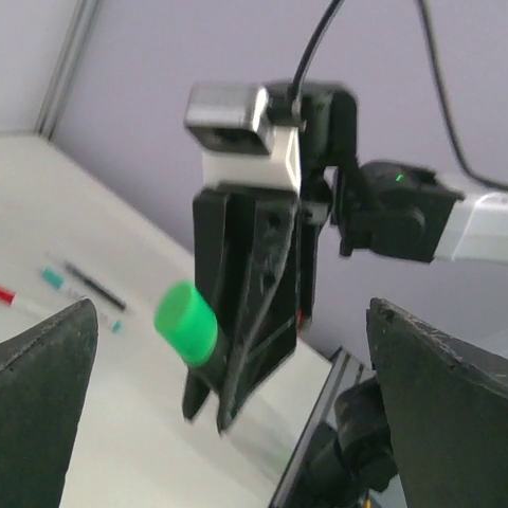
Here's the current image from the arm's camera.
1. Any idea how far the bright green cap at (x=183, y=316) is from the teal-ended white pen at (x=52, y=277)? I need it in cm. Format: JSON
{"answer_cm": 44}
2. Can the hand, opened 1cm, get around the bright green cap? Format: JSON
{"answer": false}
